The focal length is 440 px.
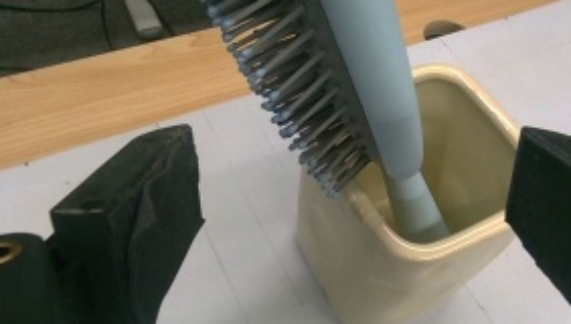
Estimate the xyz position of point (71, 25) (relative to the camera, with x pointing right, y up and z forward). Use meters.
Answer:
(-0.616, 0.396, 1.368)

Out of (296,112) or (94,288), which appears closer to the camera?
(94,288)

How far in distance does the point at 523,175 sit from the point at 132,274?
0.082m

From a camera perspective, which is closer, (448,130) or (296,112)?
(296,112)

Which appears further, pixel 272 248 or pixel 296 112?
pixel 272 248

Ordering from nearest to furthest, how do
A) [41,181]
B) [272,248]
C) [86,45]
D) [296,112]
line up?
1. [296,112]
2. [272,248]
3. [41,181]
4. [86,45]

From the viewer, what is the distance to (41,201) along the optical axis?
270 millimetres

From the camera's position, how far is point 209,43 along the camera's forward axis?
0.379 metres

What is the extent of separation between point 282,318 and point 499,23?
32.5 cm

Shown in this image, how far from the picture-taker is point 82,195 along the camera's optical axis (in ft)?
0.255

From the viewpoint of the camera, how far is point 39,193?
0.896 feet

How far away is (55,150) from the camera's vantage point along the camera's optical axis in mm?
312

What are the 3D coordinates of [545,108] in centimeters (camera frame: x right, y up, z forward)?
(20.6, 4.3, 33.0)

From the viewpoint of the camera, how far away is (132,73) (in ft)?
1.164

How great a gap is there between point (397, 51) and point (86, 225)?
78mm

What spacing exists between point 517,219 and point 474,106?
0.103m

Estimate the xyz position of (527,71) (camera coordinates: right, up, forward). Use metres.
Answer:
(0.203, 0.076, 0.352)

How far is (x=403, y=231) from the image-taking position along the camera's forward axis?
0.186 meters

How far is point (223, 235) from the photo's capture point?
10.28 inches

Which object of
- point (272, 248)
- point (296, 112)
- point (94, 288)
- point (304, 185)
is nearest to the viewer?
point (94, 288)

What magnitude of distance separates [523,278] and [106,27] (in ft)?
4.533

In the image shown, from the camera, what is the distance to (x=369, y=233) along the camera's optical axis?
15.0cm
